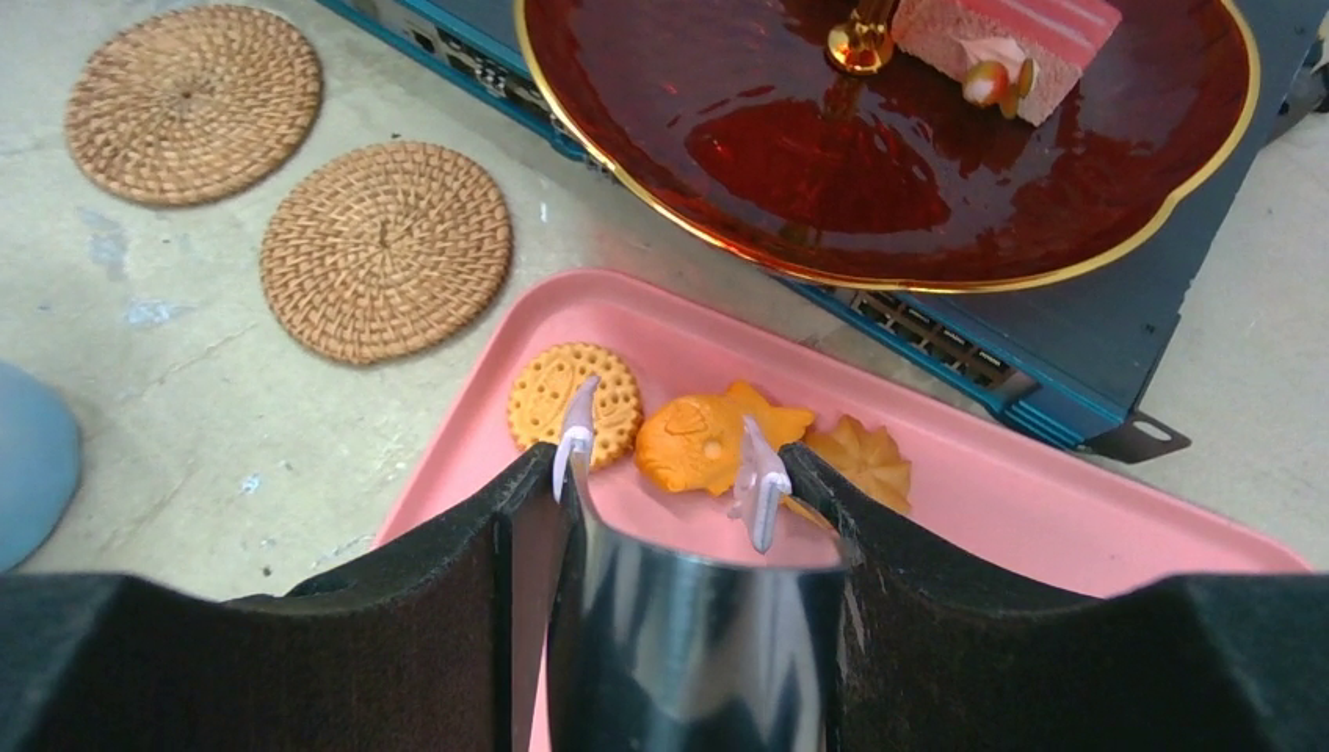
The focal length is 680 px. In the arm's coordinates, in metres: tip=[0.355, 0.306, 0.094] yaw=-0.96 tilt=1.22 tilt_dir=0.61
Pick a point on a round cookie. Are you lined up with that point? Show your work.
Round cookie: pixel (550, 376)
Where the gripper would land if lowered vertically: (672, 515)
Offset right in the picture ≈ -0.044 m
Offset up in the picture ≈ 0.048 m
Picture right, in the arm's axes = (cos(yaw), sin(yaw)) = (cos(-0.96), sin(-0.96)) = (0.574, -0.819)
Picture up, in the arm's axes = (-sin(yaw), cos(yaw)) = (0.819, 0.574)
Move = offset right * picture right + offset up * picture up = -0.044 * (0.574, -0.819) + 0.048 * (0.819, 0.574) = (0.014, 0.064) m
New position = tip + move = (0.355, 0.306) + (0.014, 0.064) = (0.369, 0.370) m
Distance to move = sqrt(0.014^2 + 0.064^2) = 0.066 m
Lined up (within 0.02 m)? 0.066 >= 0.02, so no
